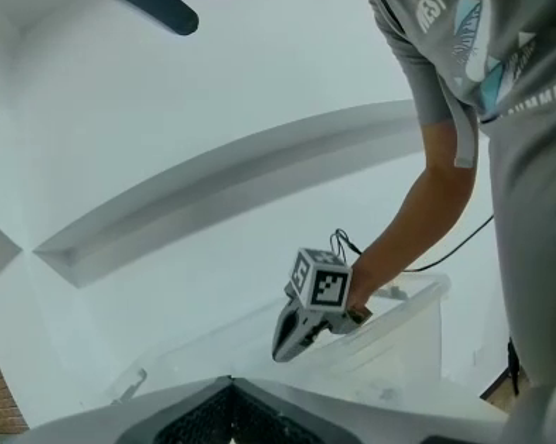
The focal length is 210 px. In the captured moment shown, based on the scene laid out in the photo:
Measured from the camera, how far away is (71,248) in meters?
0.54

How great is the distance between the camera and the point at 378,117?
2.652 feet

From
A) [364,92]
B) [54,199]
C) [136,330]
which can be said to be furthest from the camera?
[364,92]

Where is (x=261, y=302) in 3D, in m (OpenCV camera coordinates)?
(-0.047, 0.255, 0.645)

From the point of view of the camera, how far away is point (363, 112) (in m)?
0.71

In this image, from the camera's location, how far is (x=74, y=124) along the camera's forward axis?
47.5 cm

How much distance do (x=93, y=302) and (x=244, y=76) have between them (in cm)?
87.6

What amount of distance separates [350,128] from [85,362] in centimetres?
123.9

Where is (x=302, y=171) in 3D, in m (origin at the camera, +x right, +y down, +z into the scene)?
(0.086, -0.175, 0.757)

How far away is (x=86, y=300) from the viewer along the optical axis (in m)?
0.52

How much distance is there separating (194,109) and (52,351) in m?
0.80

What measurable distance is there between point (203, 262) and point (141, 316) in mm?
284

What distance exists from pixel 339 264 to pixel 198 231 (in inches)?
19.12

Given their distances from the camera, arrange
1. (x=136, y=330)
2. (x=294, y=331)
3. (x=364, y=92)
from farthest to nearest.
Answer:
(x=364, y=92), (x=136, y=330), (x=294, y=331)

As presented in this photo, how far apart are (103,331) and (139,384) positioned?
0.33 metres

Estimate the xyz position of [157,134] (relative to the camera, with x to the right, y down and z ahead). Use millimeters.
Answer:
(-307, -250, 512)

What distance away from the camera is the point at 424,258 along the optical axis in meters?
0.76

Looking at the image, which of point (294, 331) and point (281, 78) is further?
point (281, 78)

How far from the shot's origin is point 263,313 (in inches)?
24.89

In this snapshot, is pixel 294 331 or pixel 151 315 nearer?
pixel 294 331

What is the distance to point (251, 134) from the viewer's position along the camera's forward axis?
0.56 meters

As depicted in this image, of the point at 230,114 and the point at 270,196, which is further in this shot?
the point at 270,196

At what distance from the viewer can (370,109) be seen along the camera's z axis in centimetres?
70.2
